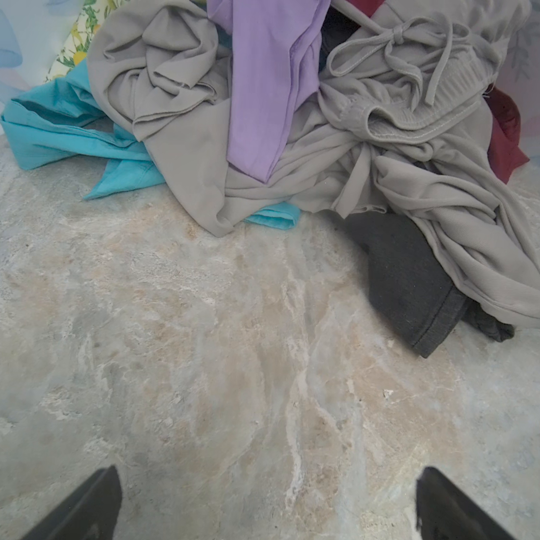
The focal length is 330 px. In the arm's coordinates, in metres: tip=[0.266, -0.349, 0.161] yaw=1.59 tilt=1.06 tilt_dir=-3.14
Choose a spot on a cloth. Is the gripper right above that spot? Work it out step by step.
Cloth: at (272, 29)
Spot straight below the gripper: (261, 512)
Gap right in the picture ≈ 0.012 m
Gap up in the picture ≈ 0.369 m
Picture right, in the arm's axes = (cos(yaw), sin(yaw)) = (cos(1.59), sin(1.59)) = (-0.019, 1.000)
Picture up, in the arm's axes = (-sin(yaw), cos(yaw)) = (-1.000, -0.019)
Move = gap right × picture right + gap up × picture up = 0.012 × (-0.019, 1.000) + 0.369 × (-1.000, -0.019) = (-0.369, 0.005) m
Target = tip + move = (0.266, -0.349) + (-0.369, 0.005) = (-0.103, -0.344) m
Length of the move = √((-0.369)² + 0.005²) = 0.369 m
Lined up (within 0.02 m)? 0.369 ≥ 0.02, so no
